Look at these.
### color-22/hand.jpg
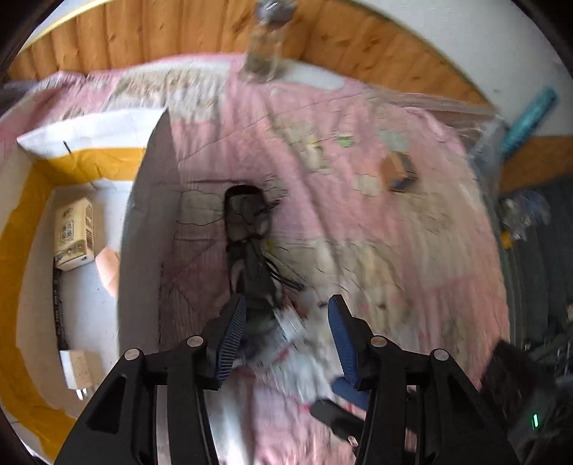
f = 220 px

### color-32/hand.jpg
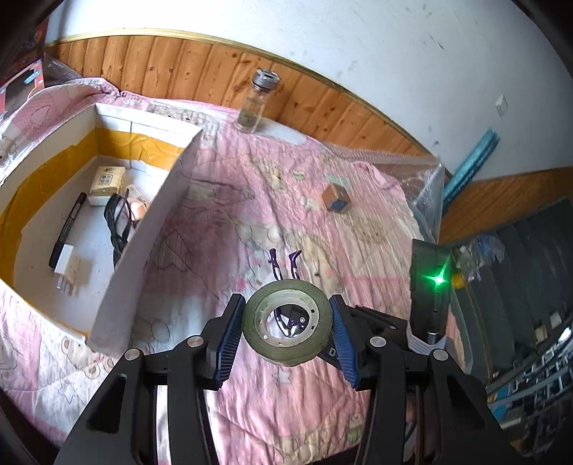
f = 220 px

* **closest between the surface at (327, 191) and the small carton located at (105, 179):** the small carton located at (105, 179)
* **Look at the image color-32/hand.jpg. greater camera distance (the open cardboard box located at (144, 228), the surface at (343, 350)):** the open cardboard box located at (144, 228)
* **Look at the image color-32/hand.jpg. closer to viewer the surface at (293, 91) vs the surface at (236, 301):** the surface at (236, 301)
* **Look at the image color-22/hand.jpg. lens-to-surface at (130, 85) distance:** 27.0 centimetres
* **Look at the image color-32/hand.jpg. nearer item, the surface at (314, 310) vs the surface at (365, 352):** the surface at (365, 352)
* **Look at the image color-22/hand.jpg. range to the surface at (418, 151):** 41.7 centimetres
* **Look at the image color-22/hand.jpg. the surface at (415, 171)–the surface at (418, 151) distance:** 18.0 centimetres
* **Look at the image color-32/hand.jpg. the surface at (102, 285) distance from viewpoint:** 20.4 centimetres
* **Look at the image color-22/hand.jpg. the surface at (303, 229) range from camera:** 26.1 centimetres
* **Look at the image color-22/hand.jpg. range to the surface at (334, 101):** 38.6 centimetres
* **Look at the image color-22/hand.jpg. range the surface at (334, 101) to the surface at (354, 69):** 14.2 centimetres
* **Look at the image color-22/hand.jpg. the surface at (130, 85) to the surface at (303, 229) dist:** 44.9 centimetres
